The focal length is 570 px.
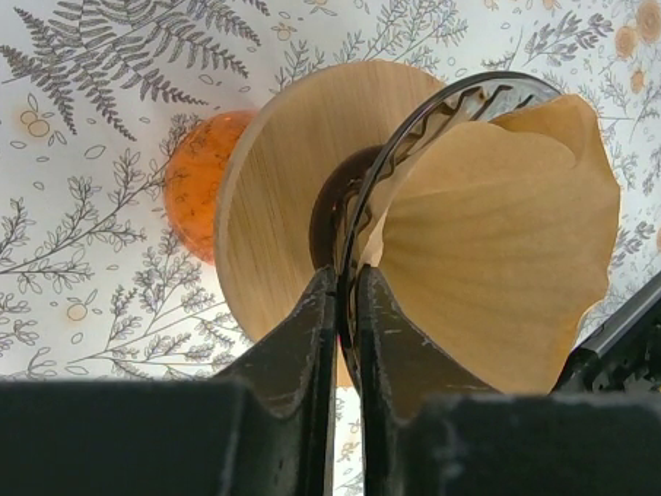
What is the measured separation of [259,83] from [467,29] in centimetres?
16.4

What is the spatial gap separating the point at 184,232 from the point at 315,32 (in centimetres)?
14.1

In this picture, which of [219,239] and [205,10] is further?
[205,10]

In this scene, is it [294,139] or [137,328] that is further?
[137,328]

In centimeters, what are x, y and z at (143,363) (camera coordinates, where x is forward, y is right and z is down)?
(32.2, -10.2, 6.3)

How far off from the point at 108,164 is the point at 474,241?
0.197m

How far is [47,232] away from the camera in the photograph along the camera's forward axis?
0.286m

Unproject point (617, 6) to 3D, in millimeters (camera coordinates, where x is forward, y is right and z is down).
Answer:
(464, 247, -207)

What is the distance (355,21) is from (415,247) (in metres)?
0.211

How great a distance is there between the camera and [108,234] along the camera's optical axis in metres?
0.300

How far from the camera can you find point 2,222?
0.275 metres

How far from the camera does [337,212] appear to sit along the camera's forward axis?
0.643 feet

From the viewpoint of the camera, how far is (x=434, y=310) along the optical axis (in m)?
0.190

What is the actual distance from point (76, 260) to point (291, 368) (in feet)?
0.798

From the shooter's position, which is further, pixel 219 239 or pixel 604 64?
pixel 604 64

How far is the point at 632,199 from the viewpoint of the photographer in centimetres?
51.7

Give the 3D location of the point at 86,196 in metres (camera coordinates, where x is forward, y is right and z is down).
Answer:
(0.291, -0.122, -0.026)

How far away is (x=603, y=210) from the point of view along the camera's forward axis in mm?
177

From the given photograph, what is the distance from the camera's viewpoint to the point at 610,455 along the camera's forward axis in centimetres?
3.1

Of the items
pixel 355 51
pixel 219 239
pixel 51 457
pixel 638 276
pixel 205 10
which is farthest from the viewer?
pixel 638 276

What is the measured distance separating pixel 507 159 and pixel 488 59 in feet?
0.881

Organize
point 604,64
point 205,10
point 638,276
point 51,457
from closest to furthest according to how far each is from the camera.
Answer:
point 51,457 → point 205,10 → point 604,64 → point 638,276

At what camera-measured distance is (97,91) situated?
0.932ft
